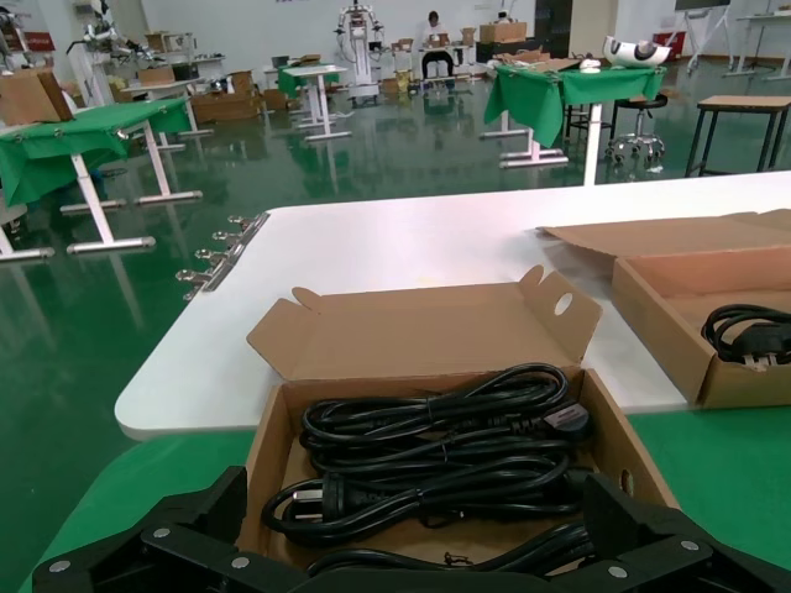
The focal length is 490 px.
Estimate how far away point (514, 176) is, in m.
3.979
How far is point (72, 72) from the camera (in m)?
5.380
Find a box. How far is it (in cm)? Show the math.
Location: (503, 31)
Endpoints: (480, 32), (527, 32)
Apparent size = 527 - 480 = 47 px
Actual size ~ 50.3 cm
Distance from the camera = focal length * actual size / apparent size = 490 * 50.3 / 47 = 524.4 cm
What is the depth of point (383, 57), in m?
6.812
